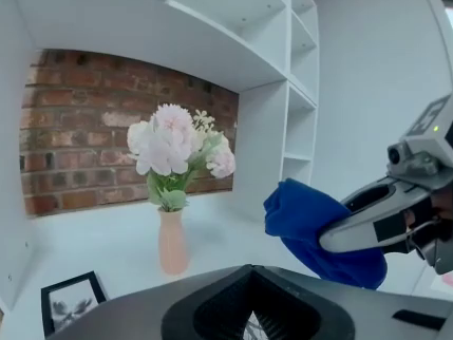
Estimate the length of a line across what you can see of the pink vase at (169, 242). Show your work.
Physical size ≈ 4.8 cm
Edges: (158, 242), (185, 242)
Size in pixels = 185 - 158 = 27 px
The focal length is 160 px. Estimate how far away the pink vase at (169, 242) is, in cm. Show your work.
Depth = focal length × physical size / size in pixels = 160 × 4.8 / 27 = 28.4 cm
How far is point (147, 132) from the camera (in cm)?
16.6
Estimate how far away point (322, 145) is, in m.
0.971
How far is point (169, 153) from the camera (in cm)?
15.6
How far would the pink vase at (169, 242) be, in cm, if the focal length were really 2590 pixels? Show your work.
Depth = focal length × physical size / size in pixels = 2590 × 4.8 / 27 = 460.4 cm
